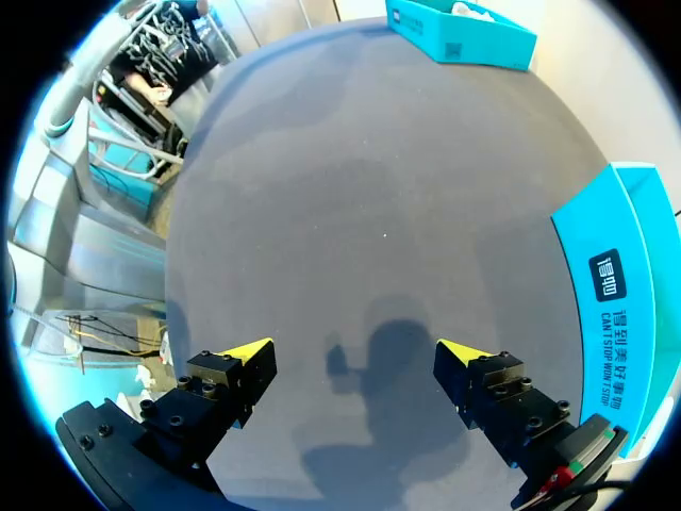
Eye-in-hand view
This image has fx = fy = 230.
Query: How far is the dark table near (351, 181) from me, looking through this camera?
Result: 28.1 cm.
Query: Estimate the distance that separates point (273, 309) and the dark table near (351, 181).
Result: 19.1 cm.
Query: What's the camera's distance to point (436, 269)?
Result: 23.7 cm.
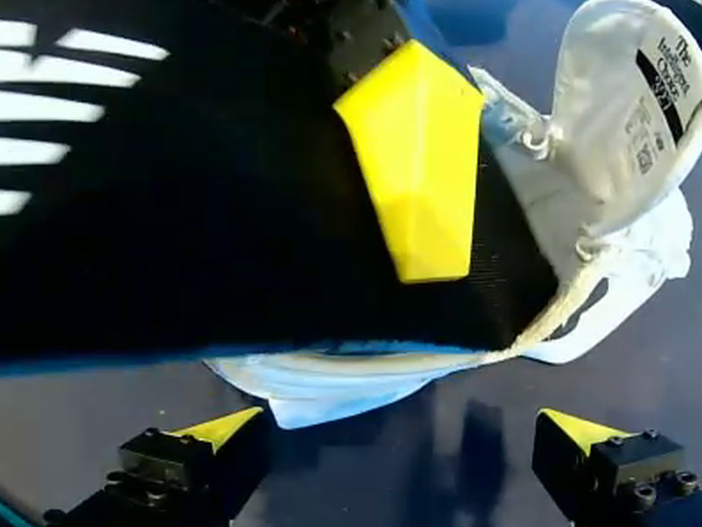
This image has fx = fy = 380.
Query: How far is point (405, 260) from me, looking through this camera?
Result: 5.9 cm.
Query: Estimate the distance that separates point (527, 368) and point (455, 407).
Result: 4.7 cm.
Query: What's the camera's distance to point (478, 29)?
Result: 31.7 cm.
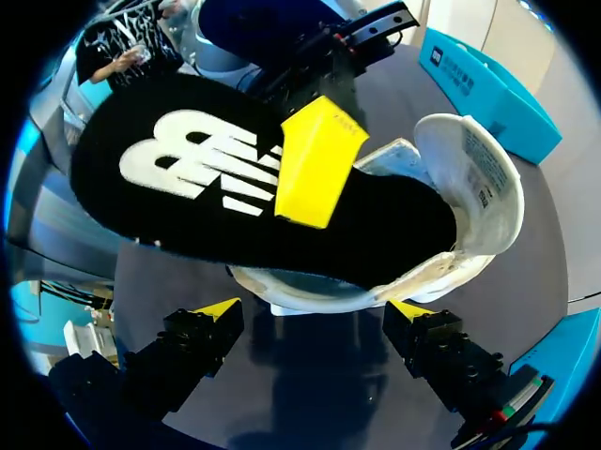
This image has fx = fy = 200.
Query: How far is point (244, 315) from me, looking through this camera?
Result: 18.4 cm.
Query: Estimate the distance that separates the insole near (235, 187) and point (340, 294).
Result: 8.4 cm.
Query: What's the camera's distance to the insole near (235, 187)?
Result: 5.0 cm.
